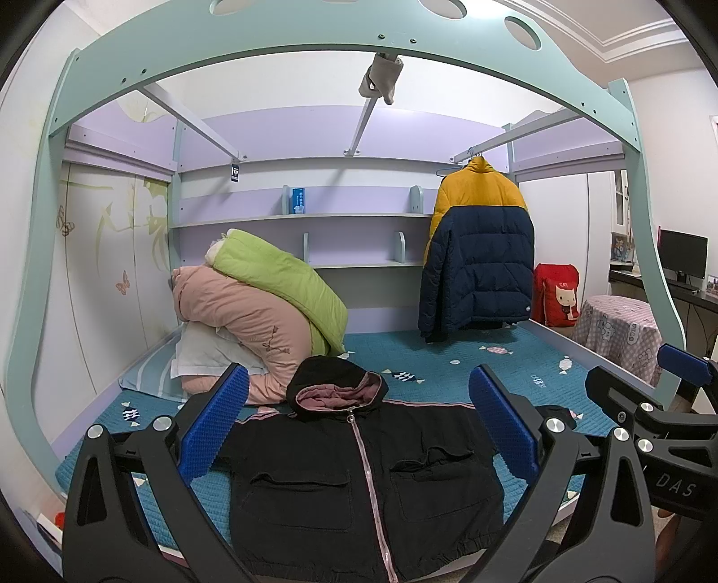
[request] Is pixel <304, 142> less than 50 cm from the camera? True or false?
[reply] False
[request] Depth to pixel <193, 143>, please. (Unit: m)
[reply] I'd estimate 1.141 m.
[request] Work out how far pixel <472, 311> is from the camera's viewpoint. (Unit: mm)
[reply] Its depth is about 1201 mm.
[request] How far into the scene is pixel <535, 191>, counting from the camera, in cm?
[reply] I'd estimate 149.6 cm.
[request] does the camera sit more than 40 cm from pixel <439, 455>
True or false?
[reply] True
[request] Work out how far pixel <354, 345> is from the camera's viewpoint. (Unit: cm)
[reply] Pixel <354, 345> sits about 134.6 cm away.
